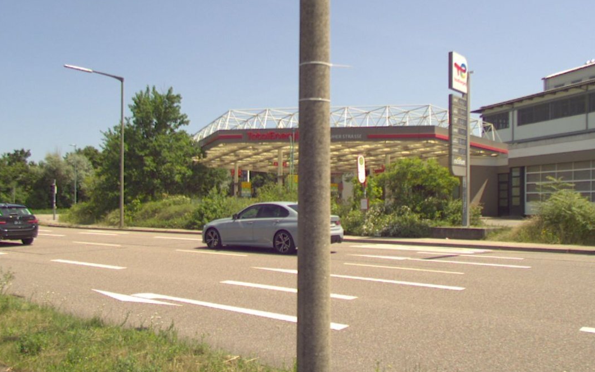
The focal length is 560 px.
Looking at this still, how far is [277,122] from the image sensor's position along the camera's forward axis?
136 feet

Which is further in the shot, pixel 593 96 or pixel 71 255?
pixel 593 96

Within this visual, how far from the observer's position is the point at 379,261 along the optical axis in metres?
13.5

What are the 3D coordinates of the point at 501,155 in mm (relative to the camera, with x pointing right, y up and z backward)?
(14827, 2164, -41727)

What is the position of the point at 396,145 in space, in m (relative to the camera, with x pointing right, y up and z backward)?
(5.98, 2.41, -34.50)

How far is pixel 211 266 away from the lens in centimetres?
1275

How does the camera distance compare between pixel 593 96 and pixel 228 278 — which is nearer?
pixel 228 278

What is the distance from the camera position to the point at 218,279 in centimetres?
1036

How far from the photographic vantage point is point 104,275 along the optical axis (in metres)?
11.1

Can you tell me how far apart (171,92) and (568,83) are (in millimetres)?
52406

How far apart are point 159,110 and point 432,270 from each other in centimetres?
3003

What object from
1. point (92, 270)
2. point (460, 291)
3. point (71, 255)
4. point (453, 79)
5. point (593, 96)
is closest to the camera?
point (460, 291)

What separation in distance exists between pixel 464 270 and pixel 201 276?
212 inches

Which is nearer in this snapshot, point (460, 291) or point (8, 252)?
point (460, 291)

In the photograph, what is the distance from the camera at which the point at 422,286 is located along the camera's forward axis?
31.1 feet

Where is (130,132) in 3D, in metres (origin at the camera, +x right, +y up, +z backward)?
(-11.38, 3.53, -37.48)

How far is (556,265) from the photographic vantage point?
12634mm

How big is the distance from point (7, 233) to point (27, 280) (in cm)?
780

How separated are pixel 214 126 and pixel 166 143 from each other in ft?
15.9

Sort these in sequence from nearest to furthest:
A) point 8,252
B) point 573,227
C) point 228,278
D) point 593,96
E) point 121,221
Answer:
point 228,278 < point 8,252 < point 573,227 < point 121,221 < point 593,96

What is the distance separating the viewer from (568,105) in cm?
6293

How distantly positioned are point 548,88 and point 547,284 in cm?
6970

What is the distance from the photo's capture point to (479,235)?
20868 mm
